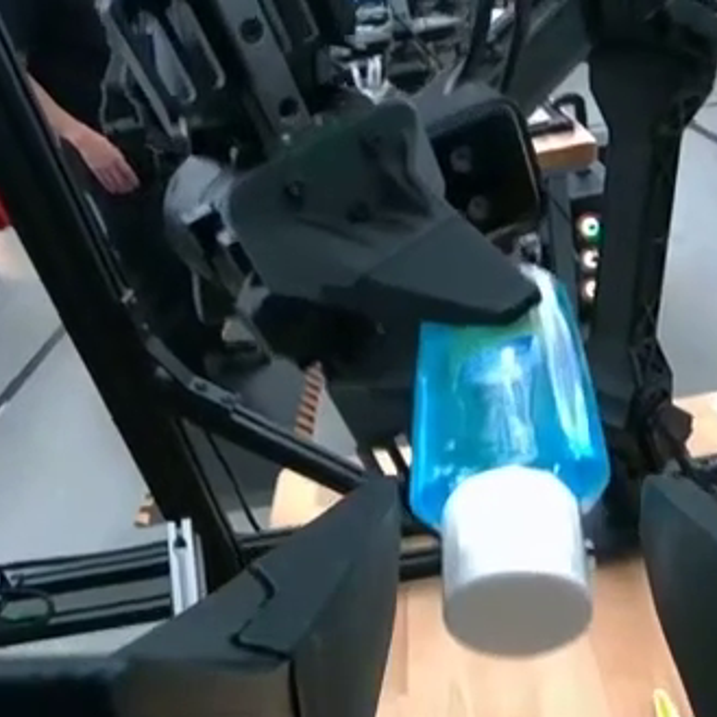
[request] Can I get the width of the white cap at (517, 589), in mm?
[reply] From the image, the width of the white cap at (517, 589) is estimated at 20 millimetres.
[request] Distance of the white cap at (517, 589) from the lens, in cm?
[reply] The white cap at (517, 589) sits 9.6 centimetres from the camera.
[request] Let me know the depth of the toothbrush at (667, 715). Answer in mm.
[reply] From the viewpoint of this photo, the toothbrush at (667, 715) is 468 millimetres away.
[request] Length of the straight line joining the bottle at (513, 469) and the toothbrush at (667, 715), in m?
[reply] The distance separating the bottle at (513, 469) and the toothbrush at (667, 715) is roughly 0.427 metres.
